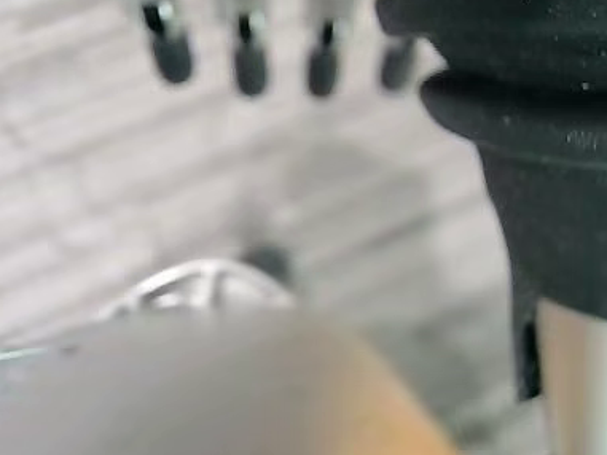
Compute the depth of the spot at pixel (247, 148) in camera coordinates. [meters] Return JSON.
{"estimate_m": 0.597}
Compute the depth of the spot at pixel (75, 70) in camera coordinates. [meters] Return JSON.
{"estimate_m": 0.568}
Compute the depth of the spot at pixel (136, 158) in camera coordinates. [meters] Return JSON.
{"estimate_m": 0.574}
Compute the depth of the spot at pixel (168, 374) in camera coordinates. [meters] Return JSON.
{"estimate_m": 0.183}
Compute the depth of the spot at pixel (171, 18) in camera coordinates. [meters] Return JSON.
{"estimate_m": 0.127}
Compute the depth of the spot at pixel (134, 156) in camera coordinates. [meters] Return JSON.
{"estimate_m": 0.574}
